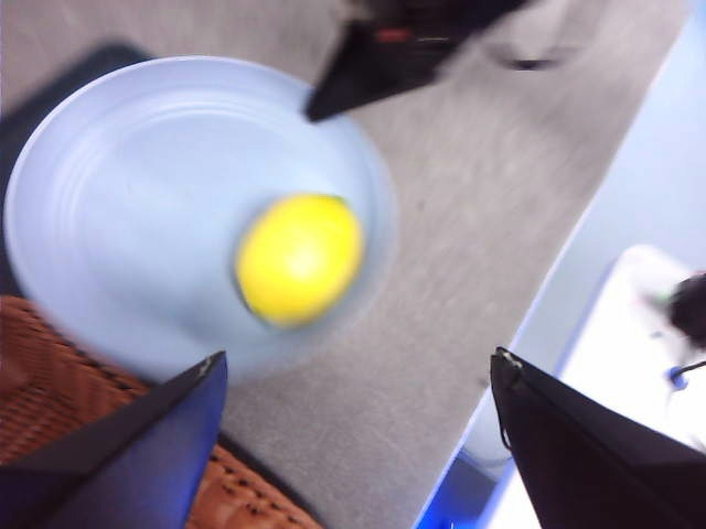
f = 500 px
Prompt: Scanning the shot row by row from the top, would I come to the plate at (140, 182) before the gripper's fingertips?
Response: Yes.

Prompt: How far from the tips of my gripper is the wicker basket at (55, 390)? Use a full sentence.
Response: The straight-line distance between the gripper tips and the wicker basket at (55, 390) is 28.1 cm.

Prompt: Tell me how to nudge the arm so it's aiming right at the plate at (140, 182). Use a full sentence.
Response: Pointing the fingers straight at the plate at (140, 182) calls for a shift of 12.3 cm to the left and 1.7 cm up.

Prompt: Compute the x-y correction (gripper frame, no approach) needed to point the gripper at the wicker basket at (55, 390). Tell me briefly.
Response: Move 19.7 cm to the left and 11.8 cm down.

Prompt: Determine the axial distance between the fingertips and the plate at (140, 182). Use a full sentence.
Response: Ignoring sideways offset, the plate at (140, 182) is ahead of the fingertips along the gripper's pointing direction by 16.4 cm.

